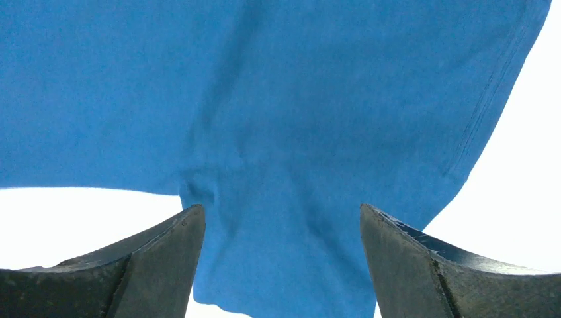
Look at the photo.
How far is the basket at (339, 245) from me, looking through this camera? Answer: No basket in this image
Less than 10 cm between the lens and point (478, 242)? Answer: No
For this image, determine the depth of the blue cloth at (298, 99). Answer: 21.5 cm
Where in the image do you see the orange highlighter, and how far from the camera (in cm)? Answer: Can't see any orange highlighter
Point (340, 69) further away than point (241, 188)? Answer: No
